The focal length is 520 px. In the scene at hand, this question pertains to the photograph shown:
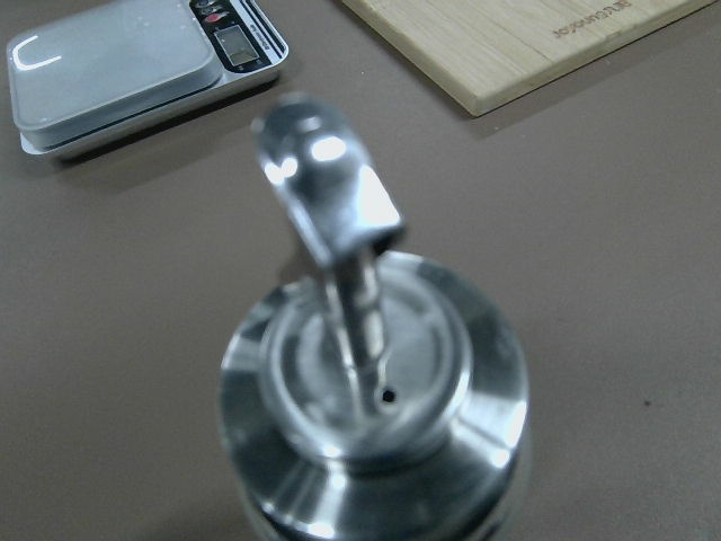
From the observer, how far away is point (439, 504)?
0.075m

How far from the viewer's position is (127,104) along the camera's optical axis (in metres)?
0.360

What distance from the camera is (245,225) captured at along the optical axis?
1.073ft

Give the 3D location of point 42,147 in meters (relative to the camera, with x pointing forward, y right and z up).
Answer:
(0.356, -0.219, 0.084)

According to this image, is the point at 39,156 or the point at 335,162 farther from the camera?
the point at 39,156

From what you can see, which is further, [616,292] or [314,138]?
[616,292]

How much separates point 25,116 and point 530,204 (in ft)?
1.118

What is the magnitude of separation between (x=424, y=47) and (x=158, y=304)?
0.261 meters

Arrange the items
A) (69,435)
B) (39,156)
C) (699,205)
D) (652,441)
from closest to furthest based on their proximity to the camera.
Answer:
(652,441) → (69,435) → (699,205) → (39,156)

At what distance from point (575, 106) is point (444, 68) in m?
0.093

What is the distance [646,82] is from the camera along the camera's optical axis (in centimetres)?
35.9

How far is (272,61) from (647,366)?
1.046 feet

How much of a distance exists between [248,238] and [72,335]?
0.369ft

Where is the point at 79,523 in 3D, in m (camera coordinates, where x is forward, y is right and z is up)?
(0.235, -0.128, -0.116)

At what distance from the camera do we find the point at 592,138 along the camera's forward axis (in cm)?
33.5

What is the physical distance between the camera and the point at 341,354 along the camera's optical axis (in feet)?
0.269

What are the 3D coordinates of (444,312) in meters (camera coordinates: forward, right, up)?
(0.089, 0.014, -0.007)

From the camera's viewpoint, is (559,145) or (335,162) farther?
(559,145)

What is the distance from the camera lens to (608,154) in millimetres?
326

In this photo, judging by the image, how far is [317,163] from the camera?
64 mm

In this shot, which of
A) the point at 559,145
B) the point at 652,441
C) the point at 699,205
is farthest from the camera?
the point at 559,145

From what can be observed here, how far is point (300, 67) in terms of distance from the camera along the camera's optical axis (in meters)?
0.416

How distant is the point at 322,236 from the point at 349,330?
21 mm
